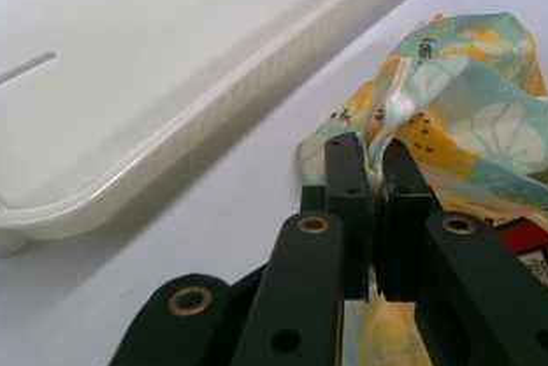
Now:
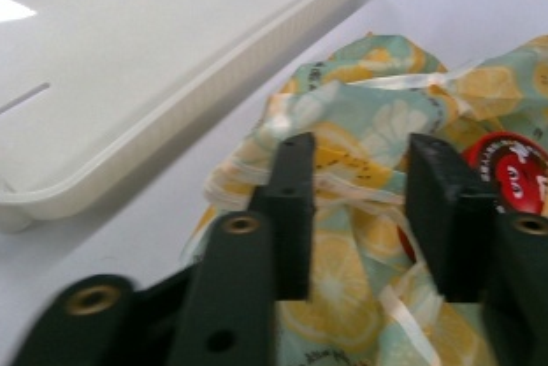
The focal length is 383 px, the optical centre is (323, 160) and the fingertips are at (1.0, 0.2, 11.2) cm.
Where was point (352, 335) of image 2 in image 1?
out of view
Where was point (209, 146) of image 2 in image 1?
[260, 145]
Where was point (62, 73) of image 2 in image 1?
[70, 40]
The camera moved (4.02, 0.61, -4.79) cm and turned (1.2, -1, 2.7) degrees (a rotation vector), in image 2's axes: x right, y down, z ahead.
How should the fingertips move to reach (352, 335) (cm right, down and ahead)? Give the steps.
Match in image 1: out of view, so can't triangulate
Depth by eye ≈ 16.4 cm
Right of the camera = (x - centre x) · depth / focal length = (352 - 323) · 16.4 / 383 = 1.2 cm
Down from the camera = (y - centre y) · depth / focal length = (335 - 160) · 16.4 / 383 = 7.5 cm
Offset = (right, down, depth) - fingertips = (1.2, 7.5, 16.4) - (1.0, 0.2, 11.2) = (0.2, 7.3, 5.2) cm
Is that point where the fingertips would close? no
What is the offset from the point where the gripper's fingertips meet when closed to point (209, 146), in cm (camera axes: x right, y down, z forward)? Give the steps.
Match in image 1: (260, 145)
Lens distortion: small
Corrected for the turn = (260, 145) rotated by (-1.2, 1, -2.7) degrees = (266, 156)
Shift in x = 266 - 209 = 57 px
Pixels from centre = 266 - 323 = -57 px
Depth = (focal length · move right - pixels from centre · move ahead) / shift = (383 · 4.02 - (-57) · (-4.79)) / 57 = (1539.66 - 273.03) / 57 = 1266.63 / 57 = 22.2 cm
Right of the camera = (x - centre x) · depth / focal length = (209 - 323) · 22.2 / 383 = -6.6 cm
Down from the camera = (y - centre y) · depth / focal length = (146 - 160) · 22.2 / 383 = -0.8 cm
Offset = (right, down, depth) - fingertips = (-6.6, -0.8, 22.2) - (1.0, 0.2, 11.2) = (-7.6, -1.0, 11.0) cm
Is that point where the fingertips would close? no
